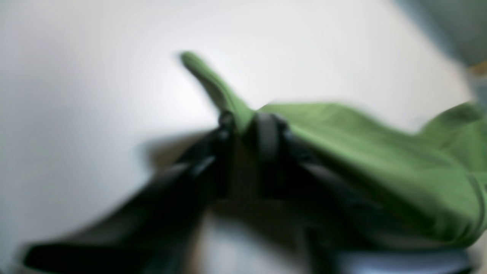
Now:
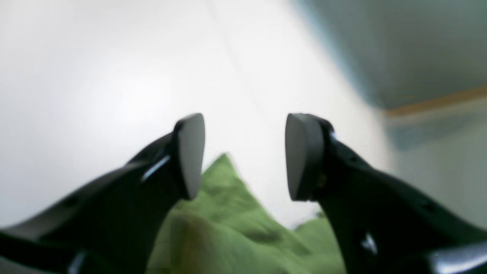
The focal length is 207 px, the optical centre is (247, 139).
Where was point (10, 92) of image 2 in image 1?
[164, 20]
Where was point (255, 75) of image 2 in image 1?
[322, 21]
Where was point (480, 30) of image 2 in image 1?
out of view
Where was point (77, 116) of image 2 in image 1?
[200, 38]
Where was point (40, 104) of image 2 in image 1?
[180, 29]
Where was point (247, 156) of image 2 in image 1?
[321, 83]
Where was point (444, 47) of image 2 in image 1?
out of view
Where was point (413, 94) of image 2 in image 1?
out of view
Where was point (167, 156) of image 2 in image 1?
on the gripper
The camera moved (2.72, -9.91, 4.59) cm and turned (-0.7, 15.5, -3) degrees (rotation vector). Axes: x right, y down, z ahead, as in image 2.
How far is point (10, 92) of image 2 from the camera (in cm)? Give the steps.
In image 1: (164, 20)
Lens distortion: too large to triangulate
Depth ≈ 13.5 cm
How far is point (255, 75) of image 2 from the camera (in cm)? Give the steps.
In image 1: (322, 21)
Lens distortion: small
Without the rotation = (322, 21) rotated by (0.7, -15.5, 3) degrees = (269, 27)
Parallax in y = 27 − 75 = -48 px
Pixels from centre = 27 − 139 = -112 px
Depth = (focal length × move down − pixels from centre × move ahead) / parallax = (207 × (-9.91) − (-112) × 4.59) / (-48) = (-2051.37 − (-514.08)) / (-48) = -1537.29 / (-48) = 32.0 cm
